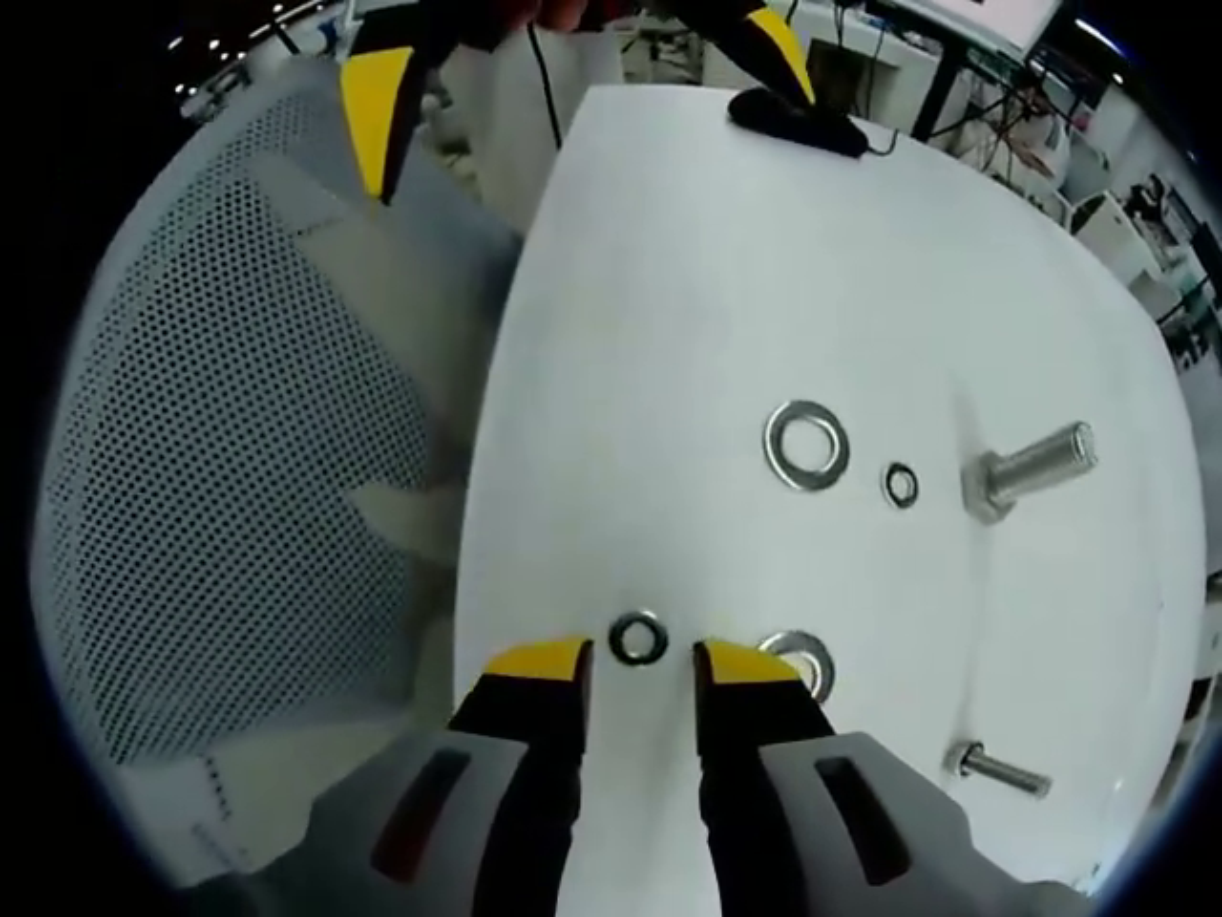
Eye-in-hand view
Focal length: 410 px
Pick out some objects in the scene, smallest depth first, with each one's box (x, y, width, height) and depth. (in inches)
metal washer: [758, 630, 78, 73]; 4.8 in
metal washer: [607, 609, 61, 58]; 5.0 in
metal washer: [882, 462, 36, 48]; 5.4 in
metal washer: [764, 401, 86, 90]; 5.4 in

